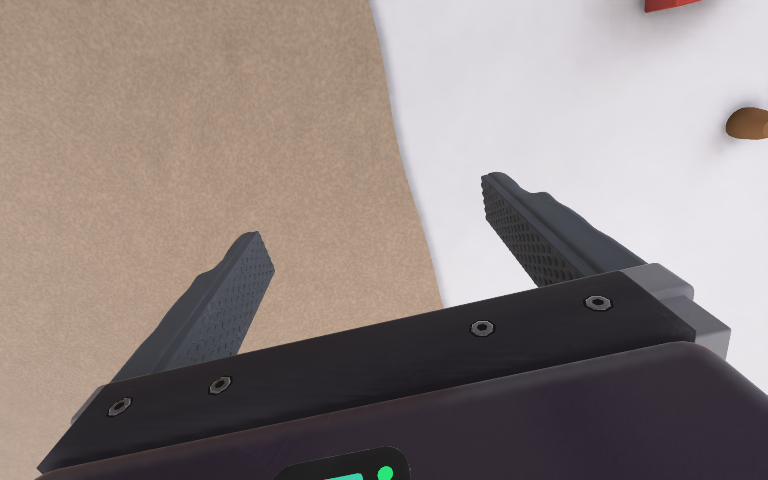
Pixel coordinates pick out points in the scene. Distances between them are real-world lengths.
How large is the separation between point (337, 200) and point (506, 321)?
0.800ft

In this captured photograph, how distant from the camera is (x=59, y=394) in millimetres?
377

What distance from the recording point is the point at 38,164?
0.281m

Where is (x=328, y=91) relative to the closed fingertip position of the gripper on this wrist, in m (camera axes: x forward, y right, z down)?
(0.079, -0.034, -0.098)

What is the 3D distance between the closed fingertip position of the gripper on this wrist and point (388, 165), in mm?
114

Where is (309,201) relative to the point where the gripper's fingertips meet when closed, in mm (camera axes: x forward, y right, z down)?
(114, -54, -24)

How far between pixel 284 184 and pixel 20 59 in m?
0.189

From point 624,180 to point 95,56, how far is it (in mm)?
400

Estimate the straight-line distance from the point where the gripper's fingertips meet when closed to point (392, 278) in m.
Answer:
0.152

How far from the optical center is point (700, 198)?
1.023 feet

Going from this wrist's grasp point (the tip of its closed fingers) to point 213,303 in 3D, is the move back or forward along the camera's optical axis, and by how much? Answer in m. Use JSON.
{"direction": "back", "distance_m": 0.056}

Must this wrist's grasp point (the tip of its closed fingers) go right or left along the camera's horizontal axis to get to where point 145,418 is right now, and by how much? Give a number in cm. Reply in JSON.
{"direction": "left", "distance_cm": 3.8}

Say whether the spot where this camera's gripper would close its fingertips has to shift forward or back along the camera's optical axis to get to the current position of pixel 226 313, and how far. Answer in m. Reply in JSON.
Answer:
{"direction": "back", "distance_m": 0.050}

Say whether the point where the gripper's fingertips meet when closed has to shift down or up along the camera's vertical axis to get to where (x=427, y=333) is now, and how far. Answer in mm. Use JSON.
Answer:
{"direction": "down", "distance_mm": 25}

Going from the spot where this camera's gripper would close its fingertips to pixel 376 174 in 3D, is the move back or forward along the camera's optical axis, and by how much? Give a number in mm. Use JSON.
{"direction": "forward", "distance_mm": 106}

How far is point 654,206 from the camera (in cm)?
31.4

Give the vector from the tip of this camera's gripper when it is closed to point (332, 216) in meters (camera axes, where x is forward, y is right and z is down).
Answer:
(0.119, -0.037, -0.012)

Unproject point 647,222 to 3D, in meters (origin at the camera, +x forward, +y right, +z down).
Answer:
(0.320, 0.226, -0.015)

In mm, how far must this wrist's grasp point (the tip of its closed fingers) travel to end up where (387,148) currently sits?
115

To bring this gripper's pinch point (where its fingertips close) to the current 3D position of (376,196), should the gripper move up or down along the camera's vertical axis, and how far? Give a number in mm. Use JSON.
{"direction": "up", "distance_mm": 28}
